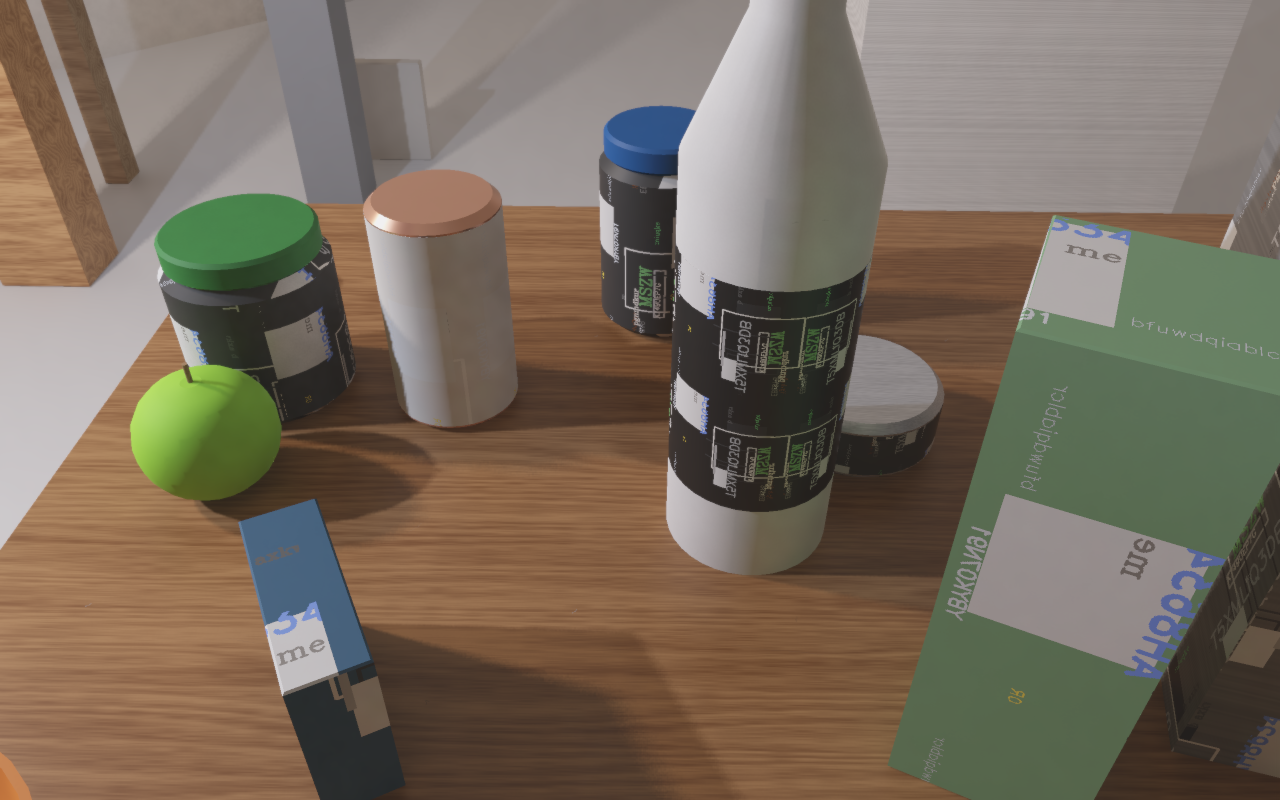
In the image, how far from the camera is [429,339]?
48.1 centimetres

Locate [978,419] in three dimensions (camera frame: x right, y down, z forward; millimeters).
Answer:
(184, 11, 531)

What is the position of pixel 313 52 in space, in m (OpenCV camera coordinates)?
(-0.725, -0.772, 2.164)

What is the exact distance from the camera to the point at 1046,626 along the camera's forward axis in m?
0.295

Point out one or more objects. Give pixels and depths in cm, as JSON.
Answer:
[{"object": "can", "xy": [444, 295], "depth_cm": 46.6}, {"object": "jar", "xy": [258, 297], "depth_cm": 47.2}]

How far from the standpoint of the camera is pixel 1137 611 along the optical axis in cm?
27.7

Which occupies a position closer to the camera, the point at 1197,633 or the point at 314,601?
the point at 314,601

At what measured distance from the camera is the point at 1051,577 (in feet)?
0.930

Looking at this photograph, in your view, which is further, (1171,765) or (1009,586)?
(1171,765)

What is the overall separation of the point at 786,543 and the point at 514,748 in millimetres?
146

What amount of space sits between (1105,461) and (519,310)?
1.364 ft

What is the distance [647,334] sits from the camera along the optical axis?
0.587 metres

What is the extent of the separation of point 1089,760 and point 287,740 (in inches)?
11.33

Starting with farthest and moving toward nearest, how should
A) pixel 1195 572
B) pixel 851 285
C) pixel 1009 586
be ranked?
pixel 851 285
pixel 1009 586
pixel 1195 572

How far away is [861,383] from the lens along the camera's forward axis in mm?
498

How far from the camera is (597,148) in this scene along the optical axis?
2708 mm

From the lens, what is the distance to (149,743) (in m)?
0.372

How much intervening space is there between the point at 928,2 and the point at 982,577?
4.644 ft
